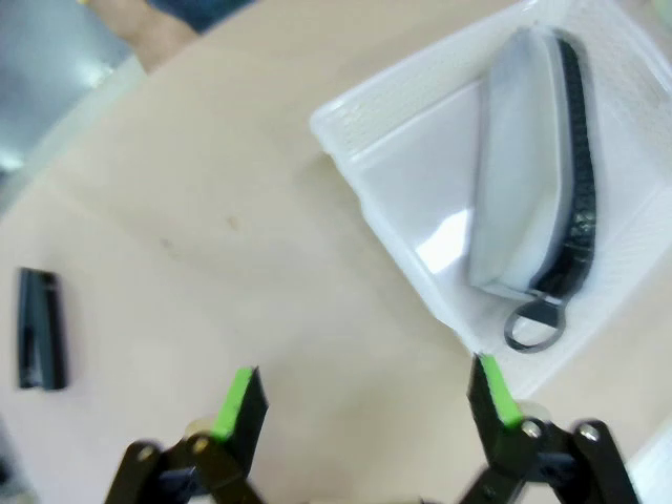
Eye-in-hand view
distance camera to the spot at pixel (563, 345) (centimeters)	27
camera depth of the spot at pixel (103, 82) (centimeters)	105
camera-to-slim black bar at (41, 329) distance (centimeters)	27
estimated depth of the spot at pixel (345, 370) (centimeters)	28
the spot at pixel (584, 270) depth from viewpoint (centimeters)	19
spatial distance the slim black bar at (41, 329) to the spot at pixel (595, 284) (centimeters)	49
farther one between the spot at pixel (569, 143) and the spot at pixel (595, 284)	spot at pixel (595, 284)
